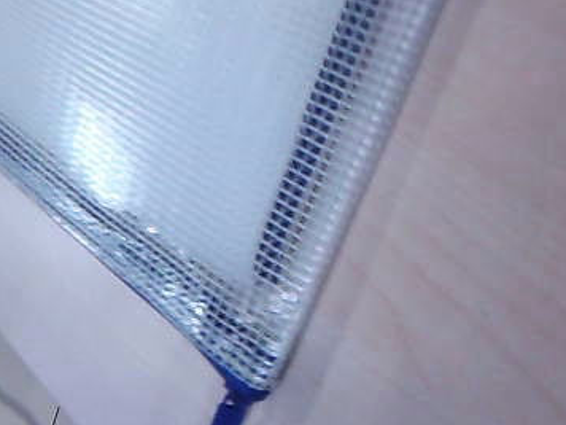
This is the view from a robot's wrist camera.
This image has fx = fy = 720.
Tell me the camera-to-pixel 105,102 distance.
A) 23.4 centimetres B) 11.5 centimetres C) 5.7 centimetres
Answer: A)
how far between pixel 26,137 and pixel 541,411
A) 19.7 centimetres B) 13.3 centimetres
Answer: A)
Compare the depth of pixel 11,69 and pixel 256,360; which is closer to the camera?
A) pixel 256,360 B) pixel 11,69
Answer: A)
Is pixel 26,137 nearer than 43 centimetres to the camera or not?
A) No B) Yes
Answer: B)
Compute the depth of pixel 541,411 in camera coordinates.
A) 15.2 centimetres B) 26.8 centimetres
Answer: A)
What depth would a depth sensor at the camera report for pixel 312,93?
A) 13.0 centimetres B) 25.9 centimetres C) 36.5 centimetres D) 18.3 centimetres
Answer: D)
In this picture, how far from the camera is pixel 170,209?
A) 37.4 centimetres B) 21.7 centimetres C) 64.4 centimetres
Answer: B)
